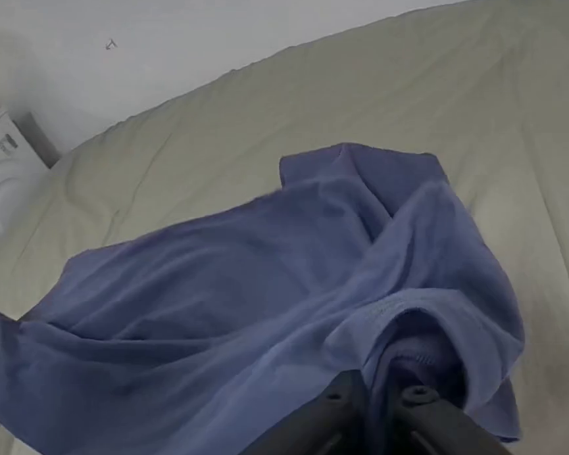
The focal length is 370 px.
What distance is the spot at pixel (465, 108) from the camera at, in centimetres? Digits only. 40.2
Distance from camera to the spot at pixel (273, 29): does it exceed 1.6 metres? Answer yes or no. No
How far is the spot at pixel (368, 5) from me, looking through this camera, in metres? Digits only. 0.924
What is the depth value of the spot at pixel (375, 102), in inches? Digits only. 20.0
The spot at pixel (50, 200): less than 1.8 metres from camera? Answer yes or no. Yes
